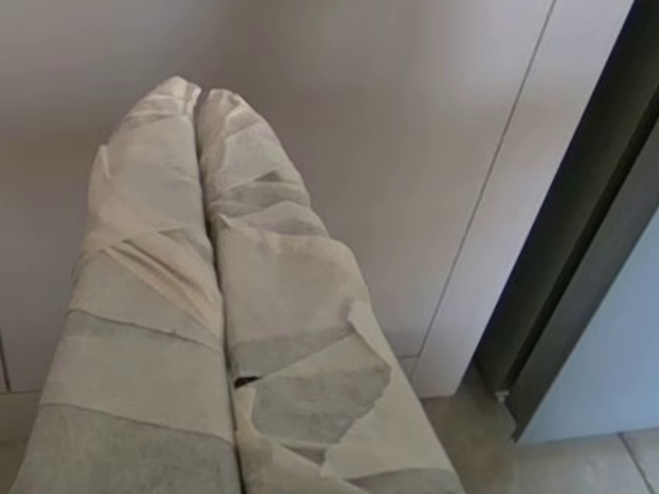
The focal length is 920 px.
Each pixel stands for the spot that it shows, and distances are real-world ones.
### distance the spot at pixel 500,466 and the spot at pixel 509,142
44.1 cm

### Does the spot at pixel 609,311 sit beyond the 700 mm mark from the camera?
Yes

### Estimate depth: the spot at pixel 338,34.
71.6 cm

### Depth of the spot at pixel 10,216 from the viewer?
76.6 cm

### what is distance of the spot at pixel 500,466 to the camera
114.8 cm

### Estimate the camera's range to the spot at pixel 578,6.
76.4 cm

